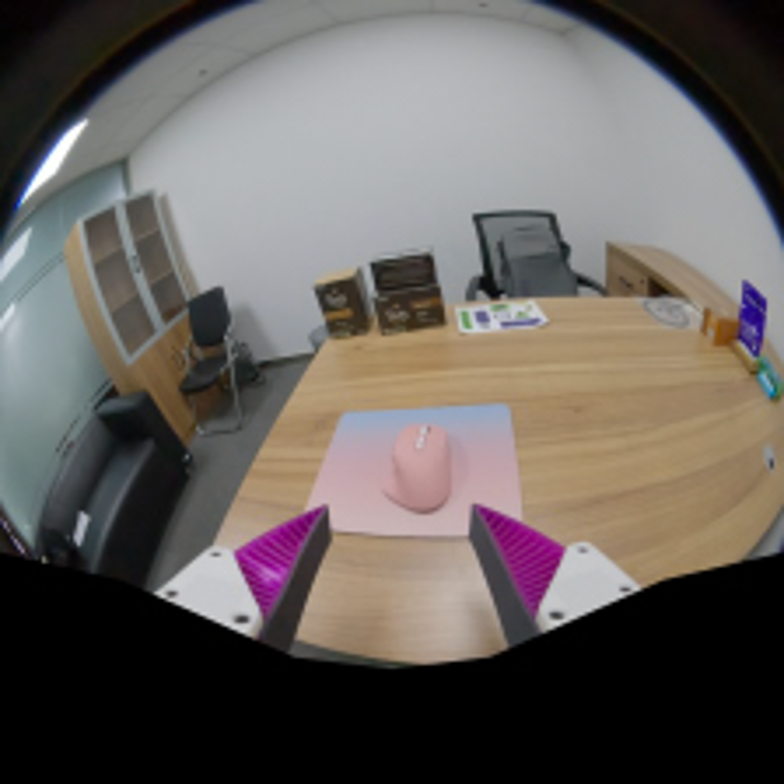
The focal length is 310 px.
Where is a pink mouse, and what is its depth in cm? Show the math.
Position in the image: (421, 477)
Edges: (393, 469), (449, 469)
Span in pixels = 449 − 393 = 56 px
True span ≈ 6.2 cm
Depth = focal length × true span / span in pixels = 310 × 6.2 / 56 = 34.3 cm
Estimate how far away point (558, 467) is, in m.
0.326
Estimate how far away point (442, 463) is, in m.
0.333
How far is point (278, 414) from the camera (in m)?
1.825
